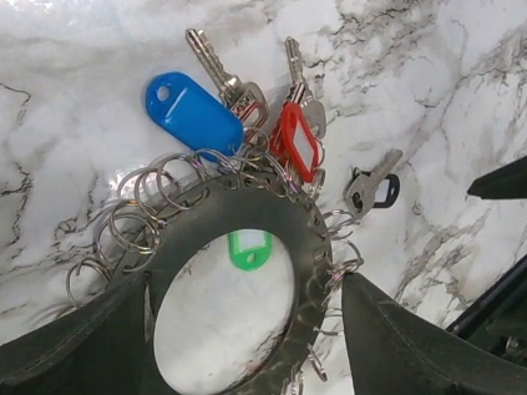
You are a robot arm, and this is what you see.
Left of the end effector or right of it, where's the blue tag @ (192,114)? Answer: Looks like left.
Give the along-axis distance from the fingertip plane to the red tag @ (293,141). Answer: 0.087 m forward.
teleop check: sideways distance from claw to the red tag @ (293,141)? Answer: Should be 0.018 m right.
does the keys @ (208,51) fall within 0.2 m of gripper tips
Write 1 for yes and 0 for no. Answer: 1
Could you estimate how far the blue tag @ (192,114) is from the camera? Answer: It's 0.195 m away.
